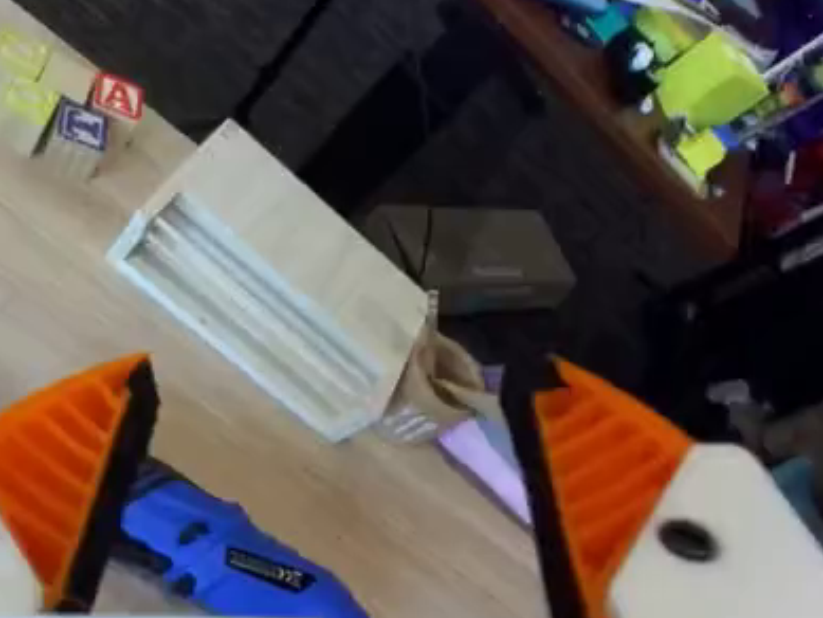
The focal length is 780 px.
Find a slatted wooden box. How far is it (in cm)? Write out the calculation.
Position in the image: (267, 282)
Endpoints: (162, 184), (398, 387)
Span in the image = sqrt((398 - 162)**2 + (387 - 184)**2) = 311 px
Physical span ~ 18.8 cm
Depth = focal length * physical span / span in the image = 780 * 18.8 / 311 = 47.2 cm
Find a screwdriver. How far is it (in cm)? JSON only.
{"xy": [216, 559], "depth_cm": 37.2}
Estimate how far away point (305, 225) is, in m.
0.502
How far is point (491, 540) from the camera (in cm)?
54.0
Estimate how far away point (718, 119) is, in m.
1.462
